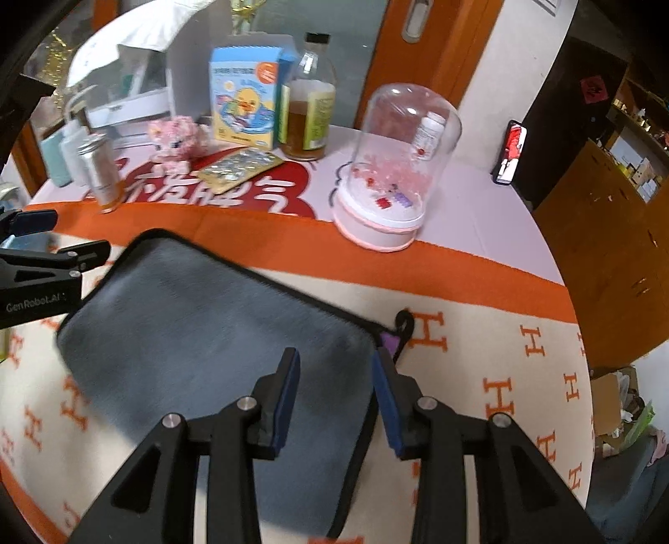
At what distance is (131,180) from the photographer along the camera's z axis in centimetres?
28.5

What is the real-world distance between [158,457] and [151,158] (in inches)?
18.56

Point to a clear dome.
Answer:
(393, 168)

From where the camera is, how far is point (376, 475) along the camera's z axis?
0.166 m

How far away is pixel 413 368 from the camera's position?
220 millimetres

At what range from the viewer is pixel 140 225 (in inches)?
9.64

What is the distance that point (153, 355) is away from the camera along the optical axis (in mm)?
174

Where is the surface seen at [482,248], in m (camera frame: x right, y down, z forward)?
(0.215, -0.057, 0.328)

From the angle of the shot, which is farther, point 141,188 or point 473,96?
point 473,96

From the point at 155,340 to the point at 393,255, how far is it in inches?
10.25

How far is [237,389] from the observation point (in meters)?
0.178

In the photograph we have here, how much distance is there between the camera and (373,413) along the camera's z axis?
0.597ft

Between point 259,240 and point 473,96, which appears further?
point 473,96

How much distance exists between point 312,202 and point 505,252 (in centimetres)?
30.4

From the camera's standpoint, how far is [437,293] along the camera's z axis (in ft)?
0.883

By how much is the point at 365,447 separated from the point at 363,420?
23 millimetres

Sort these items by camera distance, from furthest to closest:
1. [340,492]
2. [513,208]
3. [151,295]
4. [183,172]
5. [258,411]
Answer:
[513,208]
[183,172]
[151,295]
[340,492]
[258,411]

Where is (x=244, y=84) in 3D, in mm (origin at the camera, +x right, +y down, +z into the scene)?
(-131, -293, 266)
